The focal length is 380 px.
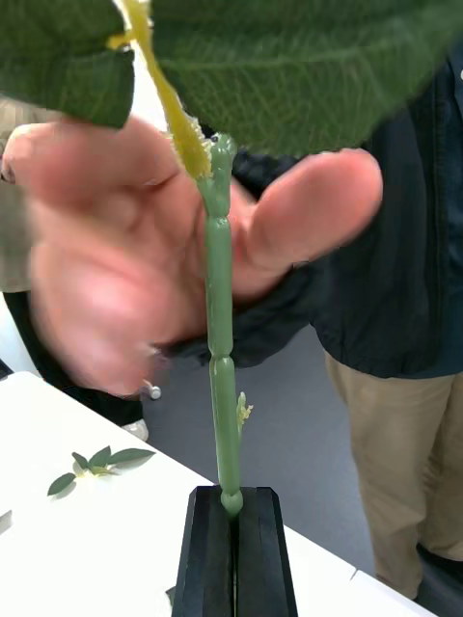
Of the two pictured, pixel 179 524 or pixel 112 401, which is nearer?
pixel 179 524

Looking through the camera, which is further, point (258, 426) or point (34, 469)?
point (258, 426)

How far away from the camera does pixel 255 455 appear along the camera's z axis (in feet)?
5.138

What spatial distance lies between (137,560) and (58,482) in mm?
195

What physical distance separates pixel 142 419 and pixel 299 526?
2.803ft

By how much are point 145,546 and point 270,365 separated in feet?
5.647

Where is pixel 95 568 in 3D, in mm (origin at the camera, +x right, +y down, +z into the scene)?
(-158, 310, 449)

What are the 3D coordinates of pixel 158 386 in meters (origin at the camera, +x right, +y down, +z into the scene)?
(-0.392, 0.440, 2.186)

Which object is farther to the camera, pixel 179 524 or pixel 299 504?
pixel 299 504

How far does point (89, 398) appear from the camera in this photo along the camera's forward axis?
1580 millimetres

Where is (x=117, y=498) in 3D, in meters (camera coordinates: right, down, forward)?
(-0.157, 0.271, 0.540)

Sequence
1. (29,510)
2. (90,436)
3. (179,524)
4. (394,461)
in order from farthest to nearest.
(90,436), (394,461), (29,510), (179,524)

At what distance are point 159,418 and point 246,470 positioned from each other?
59.7cm

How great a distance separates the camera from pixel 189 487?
539mm

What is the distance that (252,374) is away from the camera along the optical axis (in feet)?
6.919

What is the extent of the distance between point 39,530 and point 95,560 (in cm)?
10.8

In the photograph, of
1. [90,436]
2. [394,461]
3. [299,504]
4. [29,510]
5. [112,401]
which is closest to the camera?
[29,510]

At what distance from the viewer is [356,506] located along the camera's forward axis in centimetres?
127.9

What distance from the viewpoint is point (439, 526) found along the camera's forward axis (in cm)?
79.4

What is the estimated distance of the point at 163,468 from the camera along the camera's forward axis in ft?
1.904

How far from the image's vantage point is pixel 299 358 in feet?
7.153

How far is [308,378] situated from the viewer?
1989 millimetres

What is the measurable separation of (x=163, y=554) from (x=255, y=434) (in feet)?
4.162
